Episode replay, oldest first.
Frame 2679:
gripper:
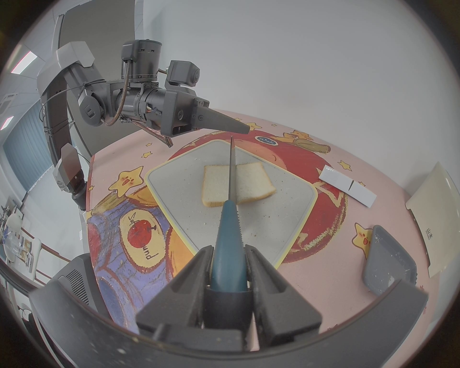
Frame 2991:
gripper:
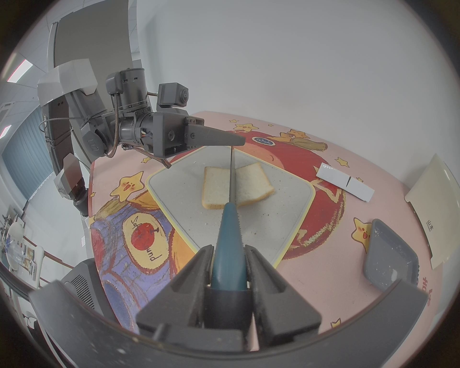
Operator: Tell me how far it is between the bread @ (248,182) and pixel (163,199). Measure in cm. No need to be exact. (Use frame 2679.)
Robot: Approximately 13cm
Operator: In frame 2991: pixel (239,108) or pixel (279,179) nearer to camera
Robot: Pixel (279,179)
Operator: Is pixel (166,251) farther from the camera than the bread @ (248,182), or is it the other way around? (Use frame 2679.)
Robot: The bread @ (248,182)
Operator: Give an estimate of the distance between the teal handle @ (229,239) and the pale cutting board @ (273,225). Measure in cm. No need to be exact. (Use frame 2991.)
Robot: Approximately 10cm
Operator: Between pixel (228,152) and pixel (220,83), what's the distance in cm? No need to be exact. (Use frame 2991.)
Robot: Approximately 43cm
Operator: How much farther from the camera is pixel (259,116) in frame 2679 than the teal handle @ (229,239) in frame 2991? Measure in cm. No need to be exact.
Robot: 39cm
